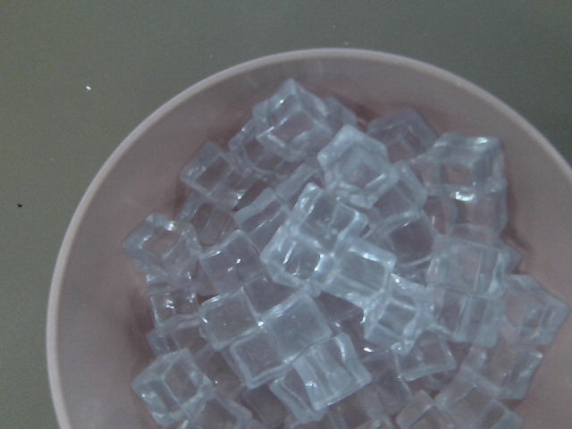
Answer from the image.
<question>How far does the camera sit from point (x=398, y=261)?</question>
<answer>175 millimetres</answer>
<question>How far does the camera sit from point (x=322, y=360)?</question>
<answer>173 millimetres</answer>
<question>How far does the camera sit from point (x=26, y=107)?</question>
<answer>248 millimetres</answer>
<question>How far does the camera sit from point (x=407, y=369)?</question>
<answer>180 millimetres</answer>
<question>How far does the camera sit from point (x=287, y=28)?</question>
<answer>251 millimetres</answer>
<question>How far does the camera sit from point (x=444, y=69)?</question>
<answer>248 millimetres</answer>
